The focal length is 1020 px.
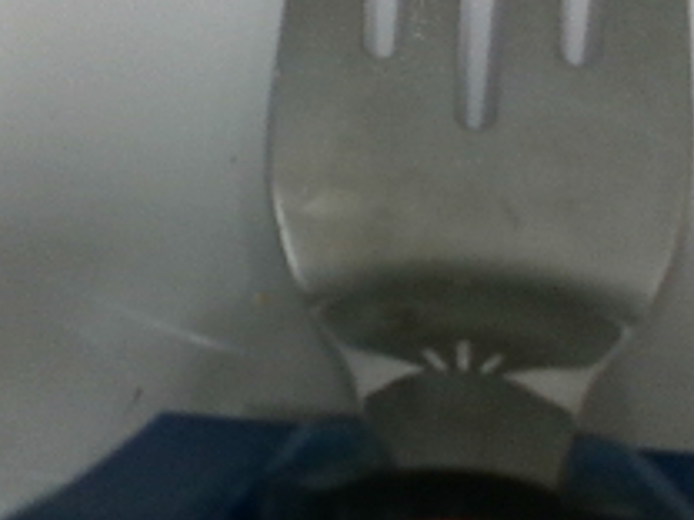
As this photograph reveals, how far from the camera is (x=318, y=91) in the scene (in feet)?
0.328

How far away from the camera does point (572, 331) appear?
94 mm

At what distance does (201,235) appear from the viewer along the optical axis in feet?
0.342

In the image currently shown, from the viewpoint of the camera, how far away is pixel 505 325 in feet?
0.307

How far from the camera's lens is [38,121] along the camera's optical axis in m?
0.109

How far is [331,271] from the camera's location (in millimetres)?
96

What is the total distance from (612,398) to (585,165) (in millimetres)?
23

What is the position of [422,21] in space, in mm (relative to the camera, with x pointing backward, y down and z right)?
(-102, -24, 8)

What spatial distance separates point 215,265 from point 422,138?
0.081ft

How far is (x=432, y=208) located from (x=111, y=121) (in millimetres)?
37

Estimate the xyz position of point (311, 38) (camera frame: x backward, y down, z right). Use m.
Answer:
(-0.102, -0.022, -0.004)

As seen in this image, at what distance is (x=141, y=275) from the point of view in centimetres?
10.4

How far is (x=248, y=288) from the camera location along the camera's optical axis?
0.102 metres

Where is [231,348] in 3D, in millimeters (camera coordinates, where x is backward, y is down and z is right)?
(-101, 9, -11)

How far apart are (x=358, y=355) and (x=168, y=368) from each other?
0.066 feet

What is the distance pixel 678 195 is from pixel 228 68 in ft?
0.158

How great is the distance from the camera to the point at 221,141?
0.107 meters
